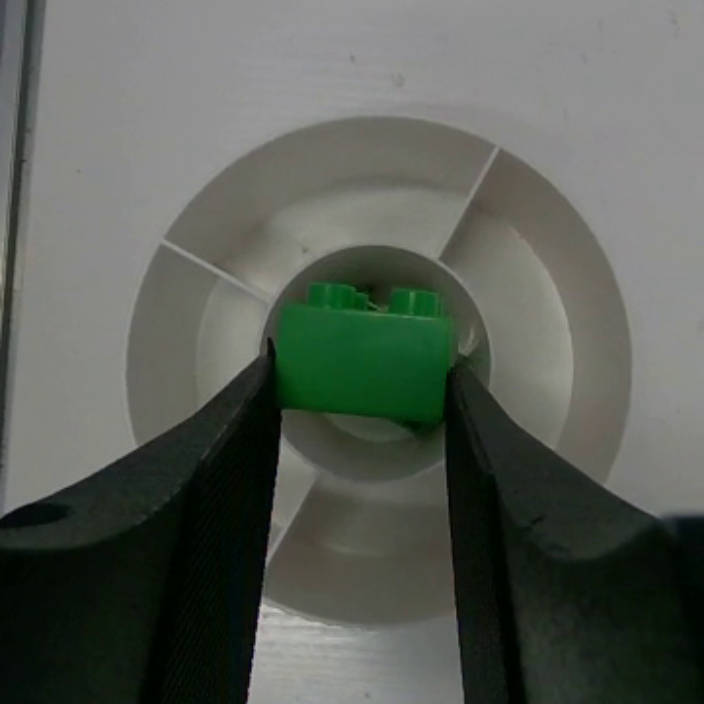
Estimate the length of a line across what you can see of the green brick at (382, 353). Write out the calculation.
Physical size ≈ 3.2 cm
Edges: (275, 335), (450, 366)
Size in pixels = √((450 - 275)² + (366 - 335)²) = 178 px
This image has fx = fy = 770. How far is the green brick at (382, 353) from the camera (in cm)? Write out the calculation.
Distance from the camera = focal length × physical size / size in pixels = 770 × 3.2 / 178 = 13.8 cm
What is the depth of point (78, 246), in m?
0.32
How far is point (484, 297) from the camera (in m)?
0.29
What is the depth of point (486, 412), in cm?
11.4
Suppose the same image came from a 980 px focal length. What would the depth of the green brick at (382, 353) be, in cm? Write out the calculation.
Distance from the camera = focal length × physical size / size in pixels = 980 × 3.2 / 178 = 17.6 cm
